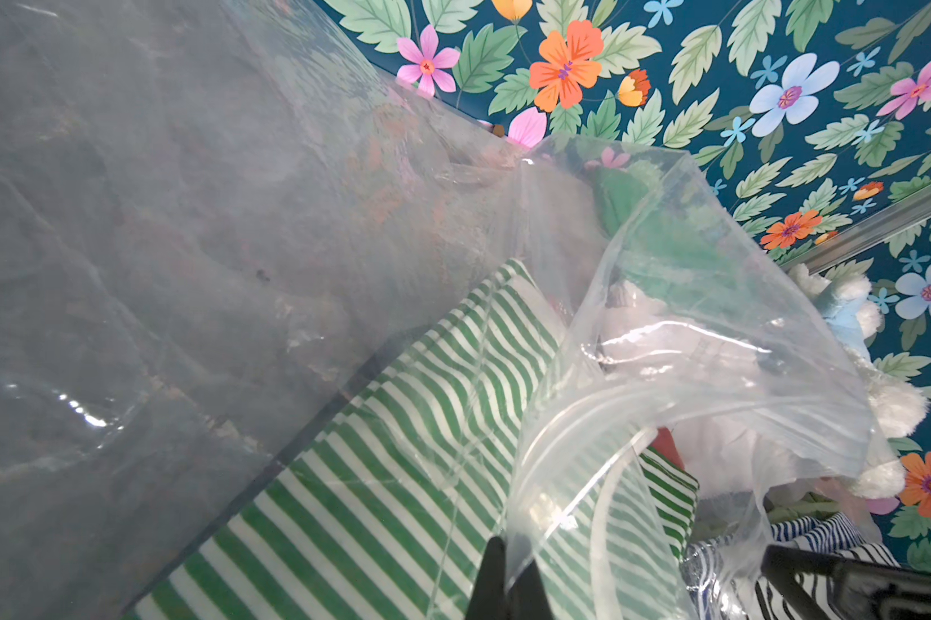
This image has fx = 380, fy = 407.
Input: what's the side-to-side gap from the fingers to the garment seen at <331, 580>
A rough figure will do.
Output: 68 mm left.
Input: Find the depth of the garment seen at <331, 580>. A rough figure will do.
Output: About 137 mm.
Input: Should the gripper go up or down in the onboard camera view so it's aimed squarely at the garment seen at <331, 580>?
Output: Down.
